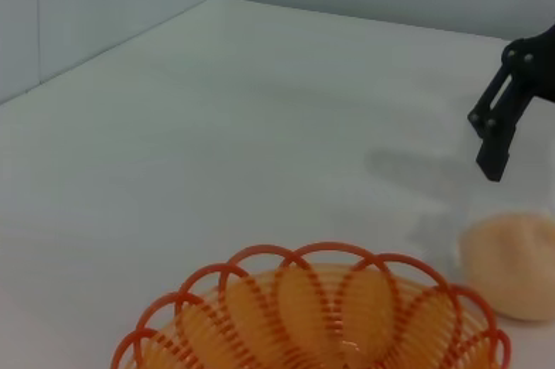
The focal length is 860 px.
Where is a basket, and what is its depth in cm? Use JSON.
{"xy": [312, 351], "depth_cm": 38.3}
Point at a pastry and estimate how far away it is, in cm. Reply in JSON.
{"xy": [525, 265], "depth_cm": 43.9}
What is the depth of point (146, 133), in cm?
65.0
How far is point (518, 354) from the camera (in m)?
0.422
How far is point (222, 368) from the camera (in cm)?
36.2
